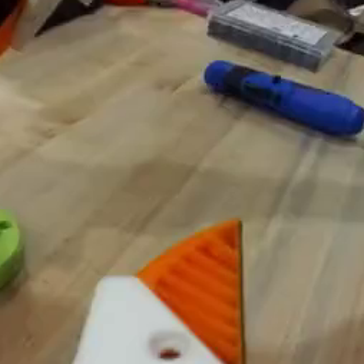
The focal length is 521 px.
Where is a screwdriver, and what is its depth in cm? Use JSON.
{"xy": [283, 97], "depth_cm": 62.3}
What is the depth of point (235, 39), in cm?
80.7
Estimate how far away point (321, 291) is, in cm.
41.5
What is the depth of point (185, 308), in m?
0.167
